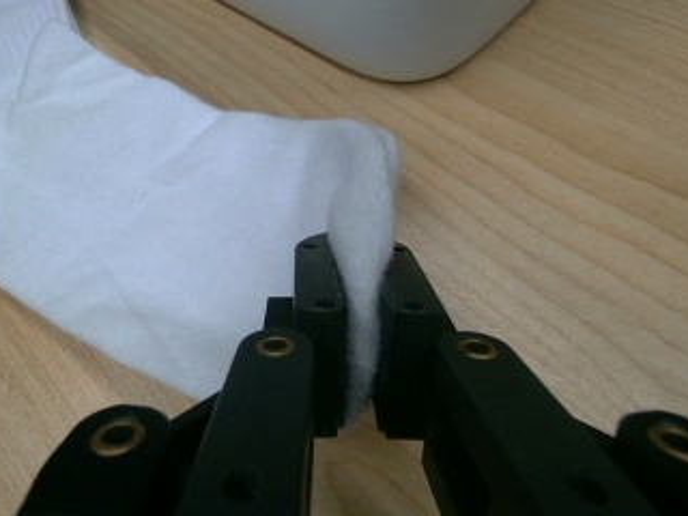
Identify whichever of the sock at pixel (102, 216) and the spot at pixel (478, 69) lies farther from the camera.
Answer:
spot at pixel (478, 69)
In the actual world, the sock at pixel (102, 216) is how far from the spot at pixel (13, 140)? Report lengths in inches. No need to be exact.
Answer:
2
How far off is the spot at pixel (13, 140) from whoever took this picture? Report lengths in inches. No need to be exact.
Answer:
6
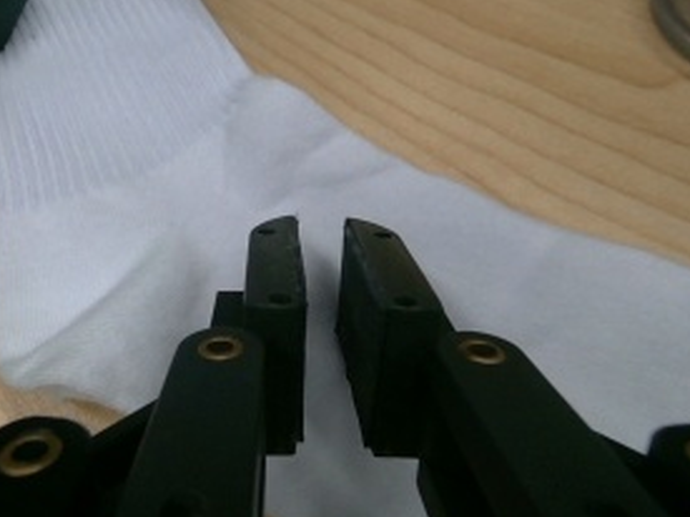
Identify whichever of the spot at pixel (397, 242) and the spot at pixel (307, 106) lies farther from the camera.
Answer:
spot at pixel (307, 106)
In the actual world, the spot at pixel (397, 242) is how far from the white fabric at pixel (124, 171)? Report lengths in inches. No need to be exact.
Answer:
3
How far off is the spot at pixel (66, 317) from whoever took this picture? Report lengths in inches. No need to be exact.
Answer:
4
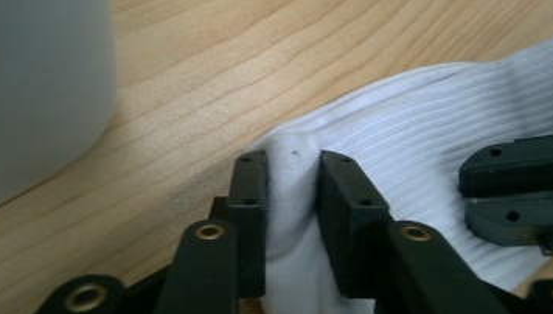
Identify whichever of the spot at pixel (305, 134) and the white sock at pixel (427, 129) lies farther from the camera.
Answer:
white sock at pixel (427, 129)
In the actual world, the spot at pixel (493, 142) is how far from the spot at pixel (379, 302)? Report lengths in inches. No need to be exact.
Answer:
6
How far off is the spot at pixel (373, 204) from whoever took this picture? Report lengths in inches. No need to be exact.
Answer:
3
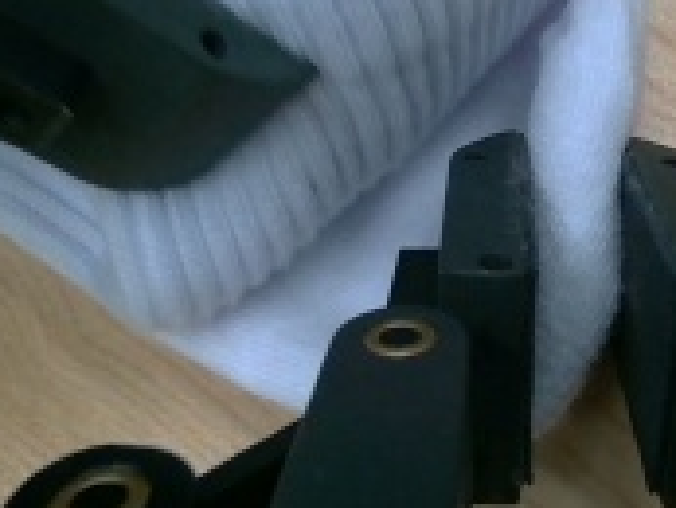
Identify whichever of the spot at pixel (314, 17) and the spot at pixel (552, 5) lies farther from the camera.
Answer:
spot at pixel (552, 5)
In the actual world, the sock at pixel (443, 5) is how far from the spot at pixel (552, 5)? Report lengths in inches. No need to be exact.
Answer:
1
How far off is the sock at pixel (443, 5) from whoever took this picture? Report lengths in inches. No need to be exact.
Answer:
4
